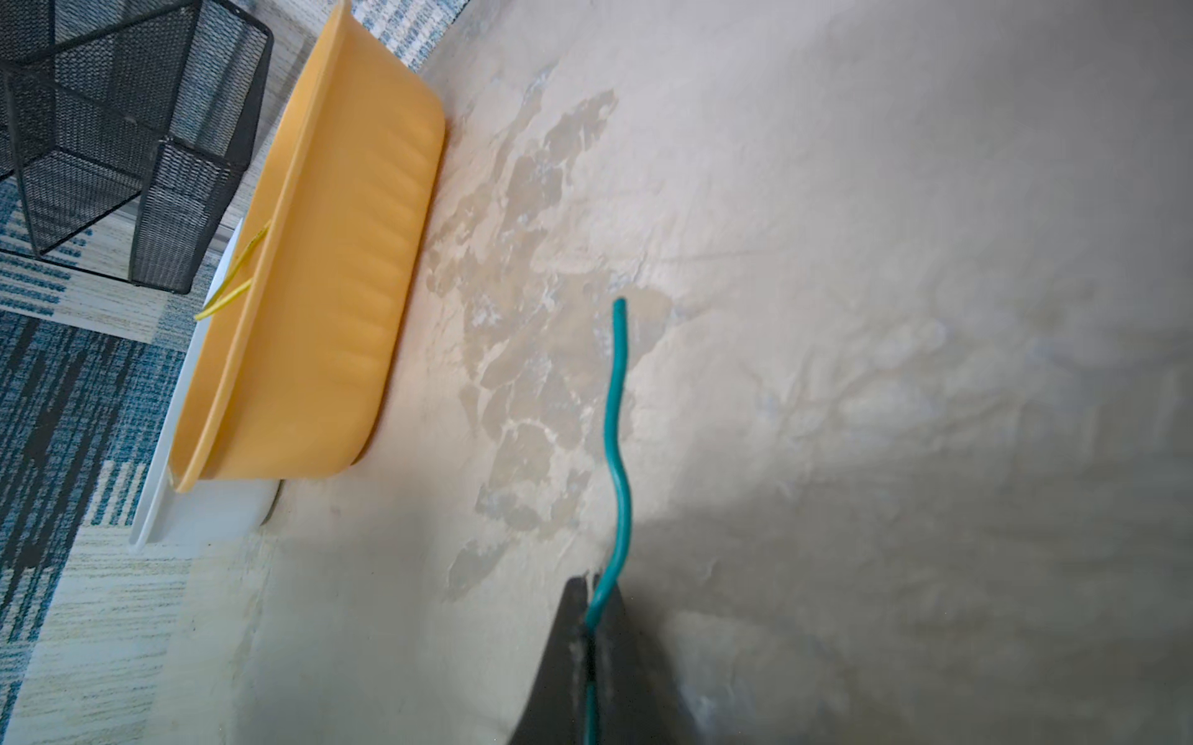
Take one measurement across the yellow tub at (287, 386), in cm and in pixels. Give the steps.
True size ~ 20.7 cm
Edge pixels: (259, 478), (393, 55)
Apparent size = sqrt((393 - 259)**2 + (478 - 55)**2) = 444 px
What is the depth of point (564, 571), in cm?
11.1
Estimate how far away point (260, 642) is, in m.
0.261
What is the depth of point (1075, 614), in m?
0.054
